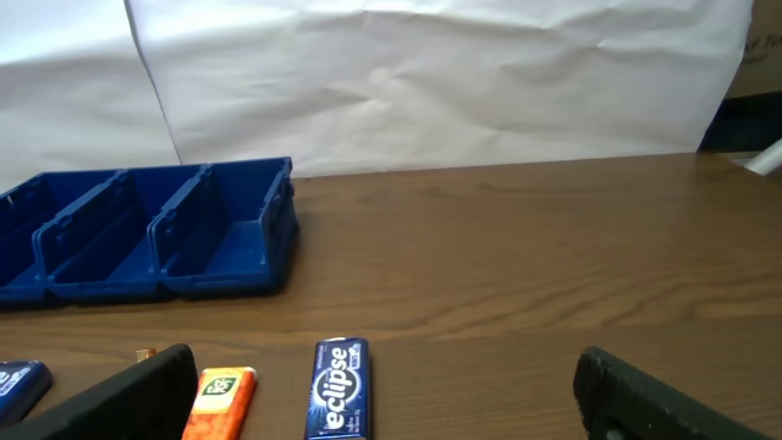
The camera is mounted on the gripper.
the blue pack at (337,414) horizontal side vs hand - Left
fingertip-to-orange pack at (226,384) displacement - Left: 116 millimetres, down: 157 millimetres and forward: 116 millimetres
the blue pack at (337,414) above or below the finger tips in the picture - Below
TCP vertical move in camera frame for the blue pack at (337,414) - Down
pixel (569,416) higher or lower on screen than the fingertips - Lower
